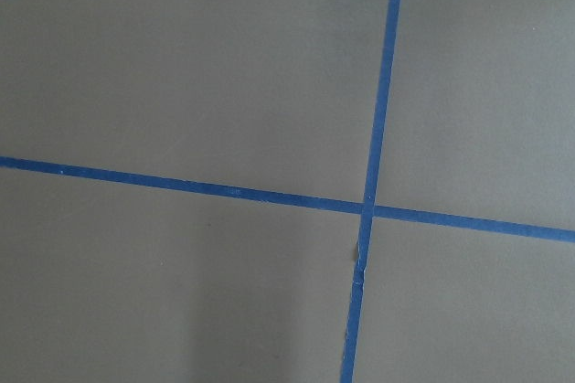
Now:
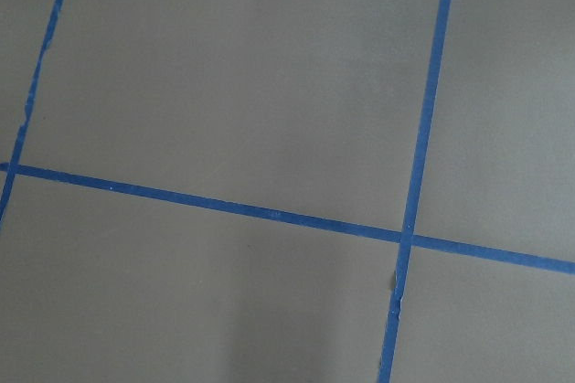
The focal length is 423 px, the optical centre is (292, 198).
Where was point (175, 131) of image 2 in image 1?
[127, 109]
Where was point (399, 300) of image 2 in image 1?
[363, 271]
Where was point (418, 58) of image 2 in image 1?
[373, 25]
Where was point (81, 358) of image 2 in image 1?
[42, 349]
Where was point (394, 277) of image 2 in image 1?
[357, 248]
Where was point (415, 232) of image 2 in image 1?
[376, 203]
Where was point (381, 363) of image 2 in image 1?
[347, 334]
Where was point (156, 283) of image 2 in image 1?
[116, 268]
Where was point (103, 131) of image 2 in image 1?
[50, 112]
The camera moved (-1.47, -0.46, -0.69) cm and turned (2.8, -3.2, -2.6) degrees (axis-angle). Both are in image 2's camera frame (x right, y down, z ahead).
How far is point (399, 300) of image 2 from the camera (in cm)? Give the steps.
Same point in image 1: (363, 271)
Lens distortion: small
With the camera's turn undone = (363, 271) rotated by (-2.8, 3.2, 2.6) degrees = (384, 297)
Shift in x = 384 - 399 = -15 px
Pixels from centre = 384 - 292 = 92 px
Depth = (focal length × move right - pixels from centre × move ahead) / shift = (423 × (-1.47) - 92 × (-0.69)) / (-15) = (-621.81 - (-63.48)) / (-15) = -558.33 / (-15) = 37.2 cm
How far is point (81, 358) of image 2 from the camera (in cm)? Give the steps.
Same point in image 1: (42, 349)
Lens distortion: small
With the camera's turn undone = (42, 349) rotated by (-2.8, 3.2, 2.6) degrees = (62, 357)
Shift in x = 62 - 81 = -19 px
Pixels from centre = 62 - 292 = -230 px
Depth = (focal length × move right - pixels from centre × move ahead) / shift = (423 × (-1.47) - (-230) × (-0.69)) / (-19) = (-621.81 - 158.7) / (-19) = -780.51 / (-19) = 41.1 cm
